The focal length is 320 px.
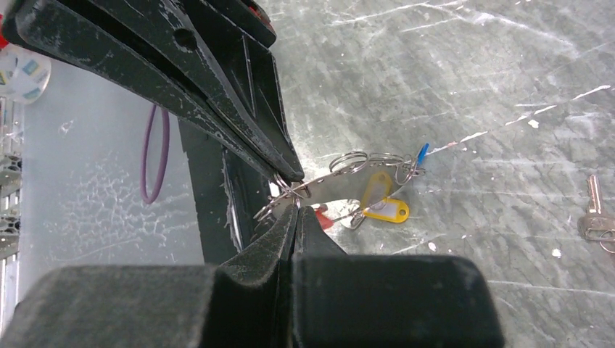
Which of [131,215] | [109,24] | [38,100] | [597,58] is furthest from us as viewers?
[38,100]

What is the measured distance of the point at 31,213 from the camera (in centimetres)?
54.0

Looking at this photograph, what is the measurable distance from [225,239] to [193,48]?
282 mm

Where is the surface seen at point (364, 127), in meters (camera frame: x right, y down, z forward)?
(0.055, -0.049, 0.340)

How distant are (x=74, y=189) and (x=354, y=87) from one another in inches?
18.77

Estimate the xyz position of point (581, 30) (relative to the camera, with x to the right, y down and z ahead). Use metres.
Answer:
(0.241, -0.128, 0.280)

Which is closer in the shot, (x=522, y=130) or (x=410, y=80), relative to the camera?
(x=522, y=130)

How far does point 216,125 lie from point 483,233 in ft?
0.809

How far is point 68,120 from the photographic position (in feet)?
1.820

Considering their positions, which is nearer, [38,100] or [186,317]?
[186,317]

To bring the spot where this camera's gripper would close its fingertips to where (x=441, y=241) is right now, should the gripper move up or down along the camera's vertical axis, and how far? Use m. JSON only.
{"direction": "down", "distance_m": 0.045}

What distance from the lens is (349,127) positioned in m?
0.347

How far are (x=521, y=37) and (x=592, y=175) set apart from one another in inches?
5.58

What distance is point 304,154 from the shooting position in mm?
361

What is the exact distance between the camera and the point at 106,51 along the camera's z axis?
0.123m

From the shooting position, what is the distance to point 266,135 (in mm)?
152

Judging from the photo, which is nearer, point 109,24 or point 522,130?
point 109,24

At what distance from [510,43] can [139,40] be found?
1.052 ft

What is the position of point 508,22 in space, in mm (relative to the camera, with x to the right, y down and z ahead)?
(192, -147, 305)

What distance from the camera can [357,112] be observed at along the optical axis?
13.66 inches

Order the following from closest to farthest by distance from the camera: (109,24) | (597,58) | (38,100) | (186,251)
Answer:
(109,24) < (597,58) < (186,251) < (38,100)

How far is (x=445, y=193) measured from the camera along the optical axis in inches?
11.61

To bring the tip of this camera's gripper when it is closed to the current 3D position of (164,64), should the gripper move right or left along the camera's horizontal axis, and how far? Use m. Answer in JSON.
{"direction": "left", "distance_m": 0.058}

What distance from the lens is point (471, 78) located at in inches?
12.10

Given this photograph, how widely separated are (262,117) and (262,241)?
8.3 cm

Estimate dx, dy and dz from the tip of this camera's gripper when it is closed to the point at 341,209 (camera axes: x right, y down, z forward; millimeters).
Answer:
(35, 19, 179)

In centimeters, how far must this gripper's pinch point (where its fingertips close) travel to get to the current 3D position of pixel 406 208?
18.2
